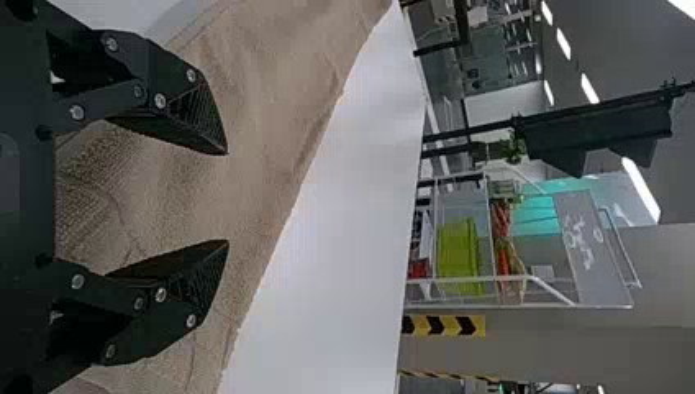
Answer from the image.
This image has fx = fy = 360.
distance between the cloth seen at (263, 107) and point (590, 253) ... 192 centimetres
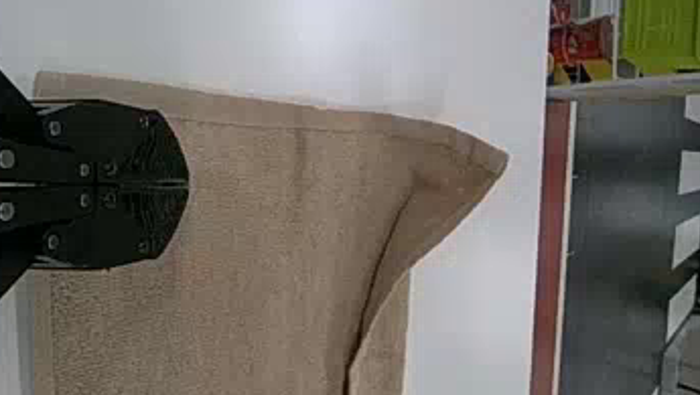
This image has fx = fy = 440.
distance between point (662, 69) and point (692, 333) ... 744 centimetres
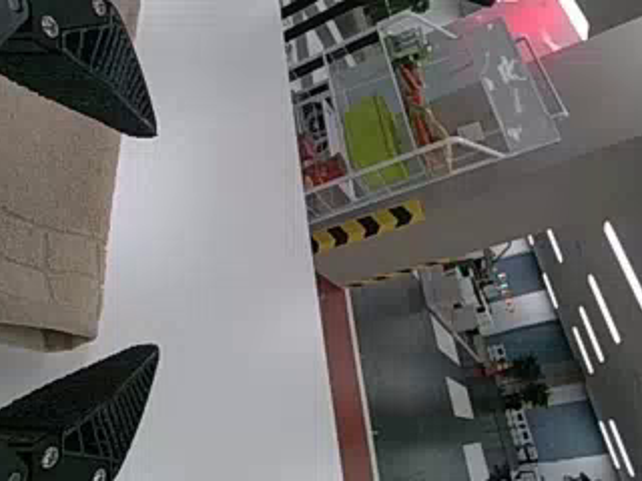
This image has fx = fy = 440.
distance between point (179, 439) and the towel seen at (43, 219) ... 19 centimetres
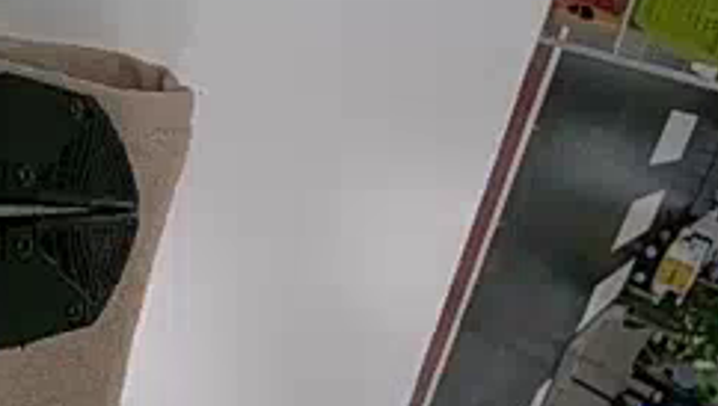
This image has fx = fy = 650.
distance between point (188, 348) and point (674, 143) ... 735 centimetres
